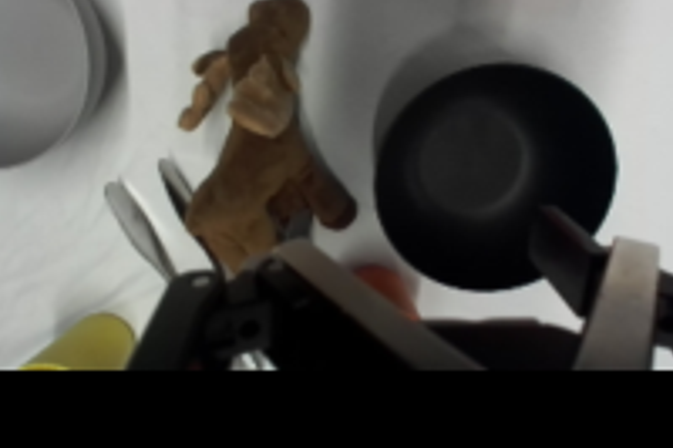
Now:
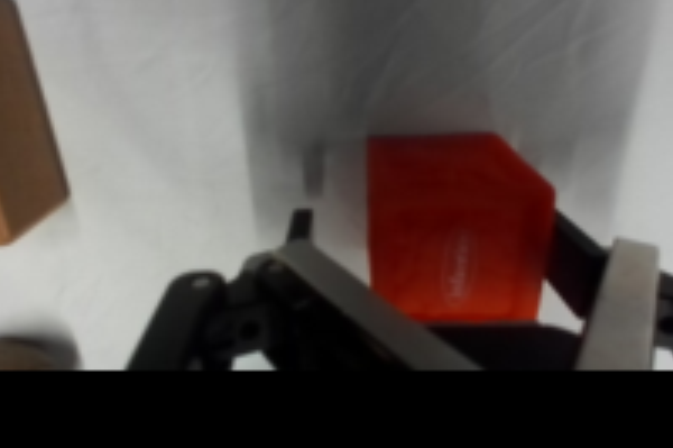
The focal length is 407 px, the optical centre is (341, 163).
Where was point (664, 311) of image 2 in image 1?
on the gripper
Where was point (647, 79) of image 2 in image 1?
out of view
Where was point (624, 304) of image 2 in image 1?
on the gripper
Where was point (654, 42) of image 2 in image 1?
out of view
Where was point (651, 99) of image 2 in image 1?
out of view
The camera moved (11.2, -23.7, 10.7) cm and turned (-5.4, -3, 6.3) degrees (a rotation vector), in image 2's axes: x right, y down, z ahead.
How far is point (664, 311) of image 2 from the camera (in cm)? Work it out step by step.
Same point in image 1: it moves with the camera, so can't triangulate
Depth by eye ≈ 9.9 cm
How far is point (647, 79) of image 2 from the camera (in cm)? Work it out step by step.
Same point in image 1: out of view, so can't triangulate
Depth by eye ≈ 15.5 cm
